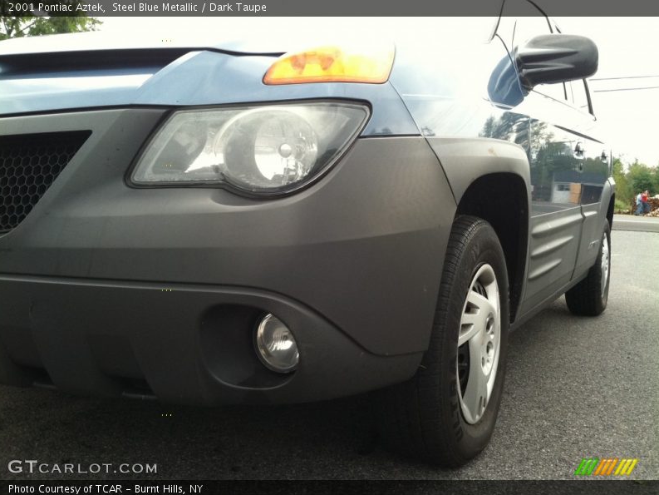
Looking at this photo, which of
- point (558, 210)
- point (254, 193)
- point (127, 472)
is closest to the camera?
point (254, 193)

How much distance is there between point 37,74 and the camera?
1.82m

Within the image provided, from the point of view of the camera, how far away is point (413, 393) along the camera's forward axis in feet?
5.88

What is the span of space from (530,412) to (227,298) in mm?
1625

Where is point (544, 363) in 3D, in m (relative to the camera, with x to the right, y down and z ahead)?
(1.11, 0.60, 3.30)

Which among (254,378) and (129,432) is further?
(129,432)

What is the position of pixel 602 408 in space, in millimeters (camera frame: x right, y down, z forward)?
(1125, 662, 2635)

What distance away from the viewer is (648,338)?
3.92m

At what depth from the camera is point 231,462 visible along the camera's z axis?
2015 mm

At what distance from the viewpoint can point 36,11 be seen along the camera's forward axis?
8.22 m

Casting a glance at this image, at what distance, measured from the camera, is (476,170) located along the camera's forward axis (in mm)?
1868

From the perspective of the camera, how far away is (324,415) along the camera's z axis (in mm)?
2388

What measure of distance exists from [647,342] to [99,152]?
11.3 ft

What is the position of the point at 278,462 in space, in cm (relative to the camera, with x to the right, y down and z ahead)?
(-16, 68, 202)

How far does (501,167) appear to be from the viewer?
6.78ft

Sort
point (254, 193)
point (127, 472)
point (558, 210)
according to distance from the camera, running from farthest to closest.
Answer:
point (558, 210)
point (127, 472)
point (254, 193)

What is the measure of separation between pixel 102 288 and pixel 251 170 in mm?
439

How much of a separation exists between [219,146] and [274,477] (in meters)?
1.02

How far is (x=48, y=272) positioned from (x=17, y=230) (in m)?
0.14

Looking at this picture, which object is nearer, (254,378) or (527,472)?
(254,378)

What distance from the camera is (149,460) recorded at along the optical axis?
2.02 m

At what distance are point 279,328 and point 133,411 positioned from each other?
3.69ft
